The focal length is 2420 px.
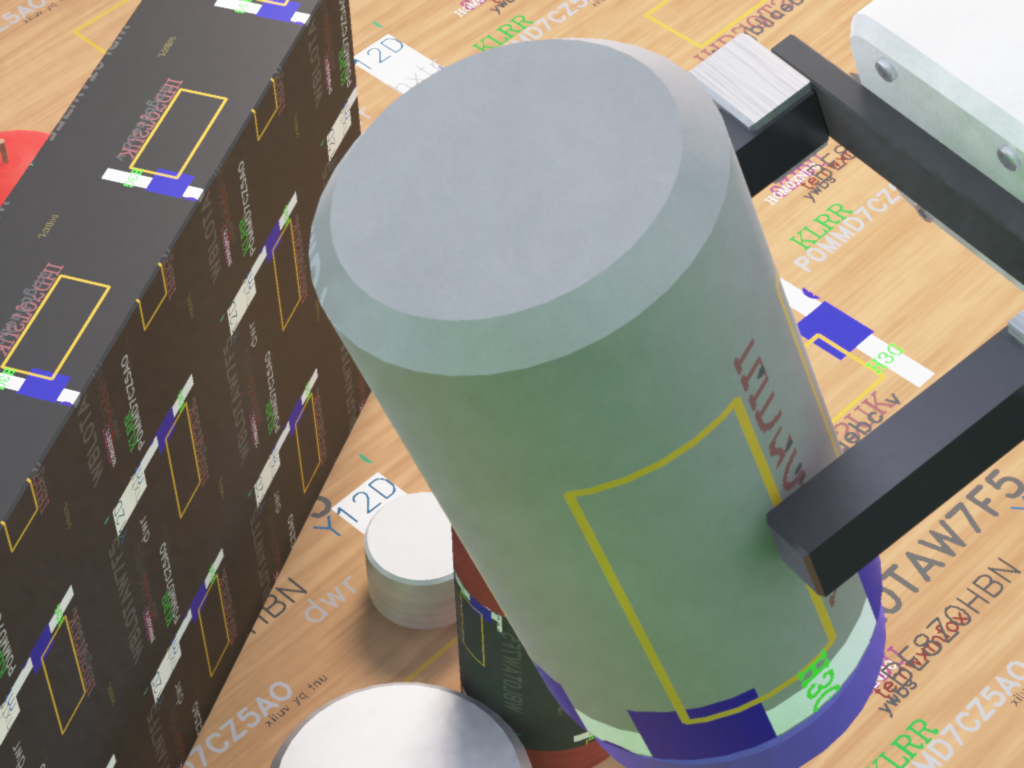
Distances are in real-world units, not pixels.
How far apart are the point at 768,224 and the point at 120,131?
0.330 metres

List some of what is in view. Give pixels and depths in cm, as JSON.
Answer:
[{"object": "jar", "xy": [603, 393], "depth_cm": 37.3}]

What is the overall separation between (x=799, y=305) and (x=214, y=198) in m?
0.301

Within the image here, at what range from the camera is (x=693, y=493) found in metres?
0.398

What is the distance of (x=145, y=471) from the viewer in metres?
0.708

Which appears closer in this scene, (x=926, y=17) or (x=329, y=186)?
(x=329, y=186)

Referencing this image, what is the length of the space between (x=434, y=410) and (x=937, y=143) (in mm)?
123

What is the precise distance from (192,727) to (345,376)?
14.6 cm

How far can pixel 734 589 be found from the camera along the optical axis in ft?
1.376

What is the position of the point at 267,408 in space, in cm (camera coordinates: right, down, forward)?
(-8.1, 0.8, 80.1)

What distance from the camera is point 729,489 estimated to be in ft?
1.319

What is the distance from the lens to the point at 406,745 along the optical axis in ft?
2.502

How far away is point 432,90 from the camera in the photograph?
40.1 centimetres

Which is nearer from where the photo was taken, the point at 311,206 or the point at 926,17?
the point at 926,17

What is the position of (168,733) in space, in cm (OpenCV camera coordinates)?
(-11.0, 11.2, 77.9)

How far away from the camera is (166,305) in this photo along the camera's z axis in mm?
695

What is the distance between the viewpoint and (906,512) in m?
0.413
